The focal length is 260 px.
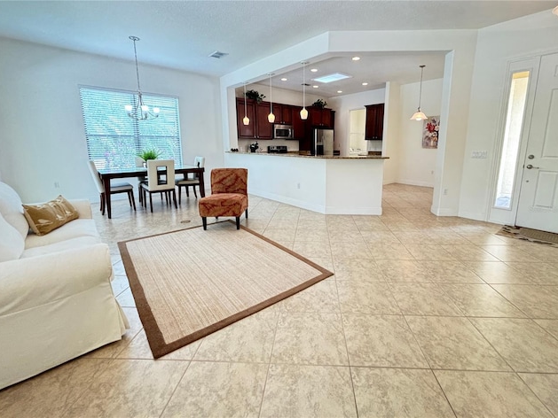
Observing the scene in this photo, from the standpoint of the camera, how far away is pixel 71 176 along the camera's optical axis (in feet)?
17.3

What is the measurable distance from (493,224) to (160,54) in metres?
6.61

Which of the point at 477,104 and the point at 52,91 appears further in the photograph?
the point at 52,91

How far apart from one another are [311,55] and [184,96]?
3616 mm

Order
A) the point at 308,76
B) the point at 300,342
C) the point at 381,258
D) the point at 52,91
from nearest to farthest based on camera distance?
the point at 300,342 < the point at 381,258 < the point at 52,91 < the point at 308,76

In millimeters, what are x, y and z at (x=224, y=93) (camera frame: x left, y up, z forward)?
(1406, 3004, 6718)

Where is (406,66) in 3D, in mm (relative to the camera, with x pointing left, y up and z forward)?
(-2727, 3037, 5530)

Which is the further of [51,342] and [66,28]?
[66,28]

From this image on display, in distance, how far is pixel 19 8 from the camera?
338 centimetres

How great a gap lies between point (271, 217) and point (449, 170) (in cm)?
307

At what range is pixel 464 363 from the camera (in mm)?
1472

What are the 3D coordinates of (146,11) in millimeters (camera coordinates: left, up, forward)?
(1758, 2636, 3439)

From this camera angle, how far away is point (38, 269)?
4.37 feet

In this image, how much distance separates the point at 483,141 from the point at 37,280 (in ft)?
17.6

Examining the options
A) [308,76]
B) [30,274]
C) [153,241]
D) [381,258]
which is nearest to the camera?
[30,274]

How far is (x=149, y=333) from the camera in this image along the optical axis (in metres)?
1.73

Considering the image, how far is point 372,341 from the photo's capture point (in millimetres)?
1648

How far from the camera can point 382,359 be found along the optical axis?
151 centimetres

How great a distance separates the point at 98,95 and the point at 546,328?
7362 millimetres

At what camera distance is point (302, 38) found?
168 inches

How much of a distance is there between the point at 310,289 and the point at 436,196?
349 centimetres

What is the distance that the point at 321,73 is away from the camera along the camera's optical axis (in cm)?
610

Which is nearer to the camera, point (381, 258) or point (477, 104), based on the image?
point (381, 258)
